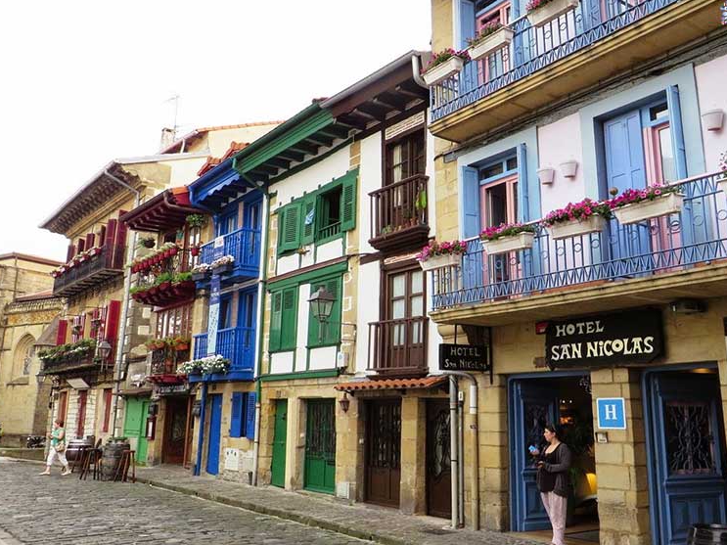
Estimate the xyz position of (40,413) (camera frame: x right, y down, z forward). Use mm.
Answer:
(-19435, 8500, 41248)

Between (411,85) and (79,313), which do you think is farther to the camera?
(79,313)

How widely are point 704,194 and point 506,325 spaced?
413 centimetres

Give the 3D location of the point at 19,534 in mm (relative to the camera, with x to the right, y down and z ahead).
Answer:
(-5027, 3835, 10005)

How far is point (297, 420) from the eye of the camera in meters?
16.3

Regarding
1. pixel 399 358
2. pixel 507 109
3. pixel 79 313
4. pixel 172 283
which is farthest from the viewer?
pixel 79 313

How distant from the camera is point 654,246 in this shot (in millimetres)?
8444

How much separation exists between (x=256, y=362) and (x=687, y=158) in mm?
12383

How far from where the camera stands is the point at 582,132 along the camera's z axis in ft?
32.7

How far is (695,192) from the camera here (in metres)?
8.16

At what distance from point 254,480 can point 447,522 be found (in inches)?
268

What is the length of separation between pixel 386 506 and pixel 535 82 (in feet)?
27.9

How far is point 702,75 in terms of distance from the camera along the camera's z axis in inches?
334

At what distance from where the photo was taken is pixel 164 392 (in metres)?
21.8

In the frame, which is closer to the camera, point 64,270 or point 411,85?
point 411,85

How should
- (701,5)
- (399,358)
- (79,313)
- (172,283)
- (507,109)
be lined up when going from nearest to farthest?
(701,5) < (507,109) < (399,358) < (172,283) < (79,313)

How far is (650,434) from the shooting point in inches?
352

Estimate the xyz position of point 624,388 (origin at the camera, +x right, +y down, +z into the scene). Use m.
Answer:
(3.59, 1.60, 9.06)

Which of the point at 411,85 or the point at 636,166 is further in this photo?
the point at 411,85

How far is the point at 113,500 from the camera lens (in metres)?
14.3

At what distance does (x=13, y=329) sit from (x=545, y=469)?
45.2m

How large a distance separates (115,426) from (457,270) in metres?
19.4

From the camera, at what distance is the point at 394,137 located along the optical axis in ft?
47.7
